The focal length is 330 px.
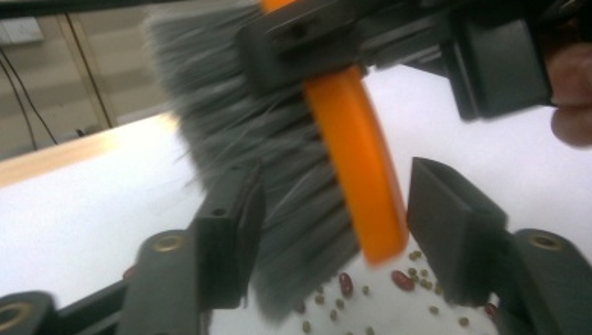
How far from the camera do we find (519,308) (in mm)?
74

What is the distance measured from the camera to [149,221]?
0.858 ft

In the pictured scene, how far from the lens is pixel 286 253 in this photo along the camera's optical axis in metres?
0.13

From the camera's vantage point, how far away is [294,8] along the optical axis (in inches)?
3.12

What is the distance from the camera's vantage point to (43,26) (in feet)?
3.56

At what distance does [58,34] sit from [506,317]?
1.43m

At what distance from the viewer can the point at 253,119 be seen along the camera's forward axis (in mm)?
124

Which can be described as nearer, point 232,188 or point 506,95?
point 506,95

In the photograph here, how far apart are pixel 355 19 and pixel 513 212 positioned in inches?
9.85

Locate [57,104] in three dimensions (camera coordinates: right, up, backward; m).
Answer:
(-0.847, 0.224, -1.181)

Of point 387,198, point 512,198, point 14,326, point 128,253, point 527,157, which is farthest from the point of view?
point 527,157

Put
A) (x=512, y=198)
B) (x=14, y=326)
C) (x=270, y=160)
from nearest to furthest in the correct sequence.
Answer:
(x=14, y=326) → (x=270, y=160) → (x=512, y=198)

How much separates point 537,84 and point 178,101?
0.364 feet

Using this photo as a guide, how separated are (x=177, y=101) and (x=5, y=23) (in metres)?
1.29

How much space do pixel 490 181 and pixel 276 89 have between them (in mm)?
269

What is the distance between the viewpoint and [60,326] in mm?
72

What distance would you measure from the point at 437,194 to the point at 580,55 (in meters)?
0.05

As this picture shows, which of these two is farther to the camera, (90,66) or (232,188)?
(90,66)

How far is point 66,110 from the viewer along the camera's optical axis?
1.21 meters

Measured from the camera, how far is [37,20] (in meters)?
1.07

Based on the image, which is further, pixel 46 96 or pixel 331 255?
pixel 46 96

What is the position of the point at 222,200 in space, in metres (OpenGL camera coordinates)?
(-0.021, -0.009, -0.097)

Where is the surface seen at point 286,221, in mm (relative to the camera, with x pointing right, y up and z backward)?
(-4, -21, -132)
